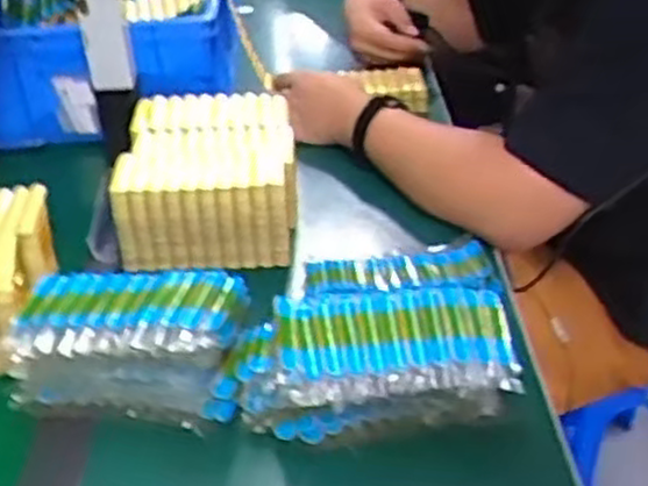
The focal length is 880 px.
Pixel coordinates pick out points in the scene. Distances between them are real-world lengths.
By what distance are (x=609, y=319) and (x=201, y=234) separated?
0.521 metres

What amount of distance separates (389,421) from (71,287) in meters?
0.271

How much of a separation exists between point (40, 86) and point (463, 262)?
54.6cm

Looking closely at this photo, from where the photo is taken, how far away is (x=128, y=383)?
0.655 metres

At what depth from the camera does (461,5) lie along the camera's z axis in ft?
4.322

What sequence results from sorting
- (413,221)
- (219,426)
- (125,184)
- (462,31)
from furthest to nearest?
(462,31)
(413,221)
(125,184)
(219,426)

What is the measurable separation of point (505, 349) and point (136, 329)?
0.881 ft

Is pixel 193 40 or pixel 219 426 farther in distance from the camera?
pixel 193 40

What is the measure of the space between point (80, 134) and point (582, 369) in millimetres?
668

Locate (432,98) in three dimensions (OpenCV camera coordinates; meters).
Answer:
(0.143, -0.192, 1.164)

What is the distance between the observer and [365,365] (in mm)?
621

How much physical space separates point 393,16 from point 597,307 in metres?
0.491

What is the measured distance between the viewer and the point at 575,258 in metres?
0.983

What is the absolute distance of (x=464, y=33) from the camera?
137.5cm

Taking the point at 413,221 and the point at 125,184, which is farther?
the point at 413,221

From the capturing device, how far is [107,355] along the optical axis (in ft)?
2.091

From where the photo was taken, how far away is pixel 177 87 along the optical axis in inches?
40.42

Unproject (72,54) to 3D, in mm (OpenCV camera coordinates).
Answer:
(-282, -212, 991)

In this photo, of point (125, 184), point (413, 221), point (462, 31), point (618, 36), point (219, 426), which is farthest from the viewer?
point (462, 31)

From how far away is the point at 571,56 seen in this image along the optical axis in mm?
1075

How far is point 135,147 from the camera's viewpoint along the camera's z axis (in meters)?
0.902

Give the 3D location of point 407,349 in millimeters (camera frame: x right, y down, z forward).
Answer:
(59, 75, 621)

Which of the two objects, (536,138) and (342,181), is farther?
(342,181)
